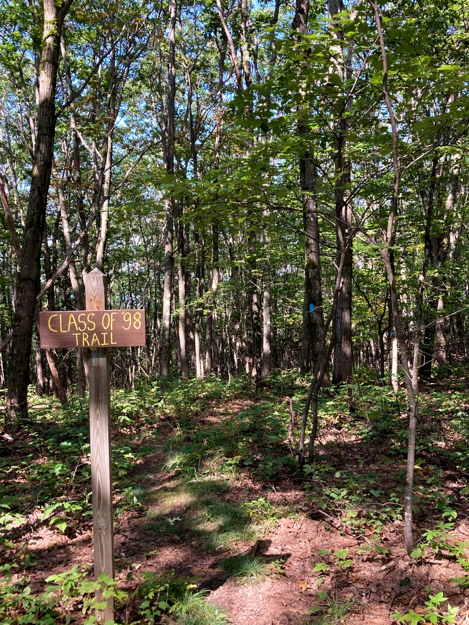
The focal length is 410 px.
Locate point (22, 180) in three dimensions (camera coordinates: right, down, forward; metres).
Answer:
(-9.89, -6.18, 19.42)

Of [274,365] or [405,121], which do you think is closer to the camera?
[405,121]

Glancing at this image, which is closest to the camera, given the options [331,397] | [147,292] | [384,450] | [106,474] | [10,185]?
[106,474]

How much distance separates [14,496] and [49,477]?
2.05 ft

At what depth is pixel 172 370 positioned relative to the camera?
95.9ft

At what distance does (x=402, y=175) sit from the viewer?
4.36 meters

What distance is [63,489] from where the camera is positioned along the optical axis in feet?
16.4

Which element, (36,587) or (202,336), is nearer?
(36,587)

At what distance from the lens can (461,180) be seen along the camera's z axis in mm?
14890

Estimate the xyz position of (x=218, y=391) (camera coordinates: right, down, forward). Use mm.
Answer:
(-398, 2071, 10598)

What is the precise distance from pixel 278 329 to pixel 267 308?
58.6 feet

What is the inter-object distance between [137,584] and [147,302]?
24.9 meters

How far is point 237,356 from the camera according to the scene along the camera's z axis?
26.7 meters

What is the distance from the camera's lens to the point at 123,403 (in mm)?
8615

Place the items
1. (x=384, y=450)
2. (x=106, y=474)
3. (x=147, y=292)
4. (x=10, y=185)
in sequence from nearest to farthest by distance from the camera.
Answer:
(x=106, y=474) → (x=384, y=450) → (x=10, y=185) → (x=147, y=292)

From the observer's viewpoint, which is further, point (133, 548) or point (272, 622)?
point (133, 548)

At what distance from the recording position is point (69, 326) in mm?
2845

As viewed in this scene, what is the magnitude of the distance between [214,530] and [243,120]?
4.20m

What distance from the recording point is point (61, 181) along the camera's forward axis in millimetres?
11801

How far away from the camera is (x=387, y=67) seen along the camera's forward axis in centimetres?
340

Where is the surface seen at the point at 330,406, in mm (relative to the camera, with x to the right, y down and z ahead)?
(1795, 1763, 7558)

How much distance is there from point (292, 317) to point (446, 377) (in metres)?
9.90

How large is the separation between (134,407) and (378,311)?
9.86m
